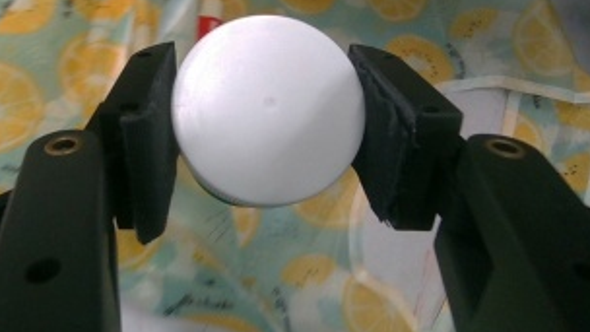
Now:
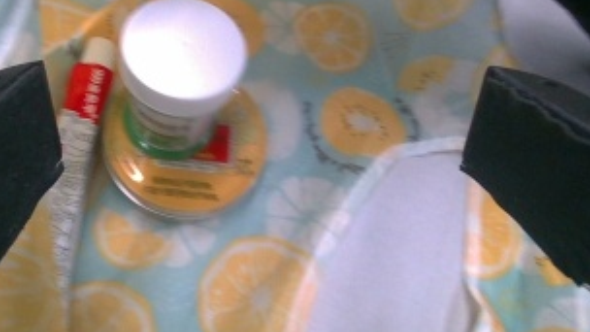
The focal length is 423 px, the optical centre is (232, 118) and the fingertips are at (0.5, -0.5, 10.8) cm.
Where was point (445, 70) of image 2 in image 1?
[490, 20]
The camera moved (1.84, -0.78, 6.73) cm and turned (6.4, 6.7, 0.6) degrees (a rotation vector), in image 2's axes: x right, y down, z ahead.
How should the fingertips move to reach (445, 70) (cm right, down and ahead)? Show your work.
Same point in image 1: (490, 20)
Lens distortion: small
Without the rotation = (490, 20) rotated by (-6.4, -6.7, -0.6) degrees = (422, 71)
Shift in x = 422 − 445 = -23 px
Pixels from centre = 422 − 232 = 190 px
Depth = (focal length × move right − pixels from centre × move ahead) / shift = (423 × 1.84 − 190 × 6.73) / (-23) = (778.32 − 1278.7) / (-23) = -500.38 / (-23) = 21.8 cm
Right of the camera = (x − centre x) × depth / focal length = (445 − 232) × 21.8 / 423 = 11.0 cm
Down from the camera = (y − centre y) × depth / focal length = (70 − 118) × 21.8 / 423 = -2.5 cm
From the fingertips = (right, down, depth) − fingertips = (11.0, -2.5, 21.8) − (0.5, -0.5, 10.8) = (10.5, -2.0, 11.0) cm
Between the fingers? no
